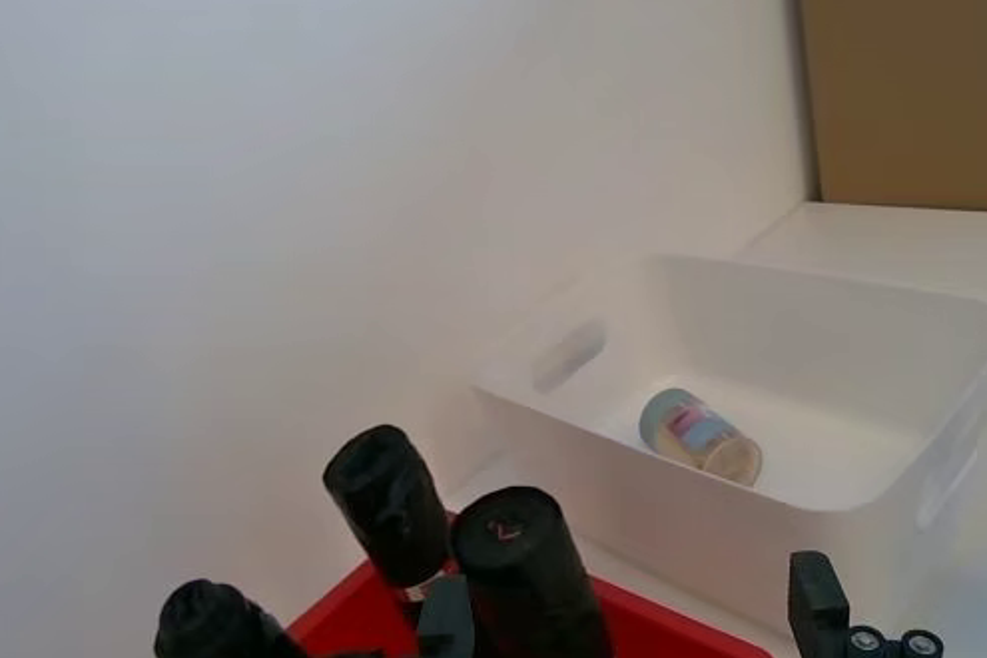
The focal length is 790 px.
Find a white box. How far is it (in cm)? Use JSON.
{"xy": [862, 383], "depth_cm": 52.9}
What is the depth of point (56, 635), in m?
0.415
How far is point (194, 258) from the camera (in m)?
0.438
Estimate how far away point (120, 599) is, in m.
0.436
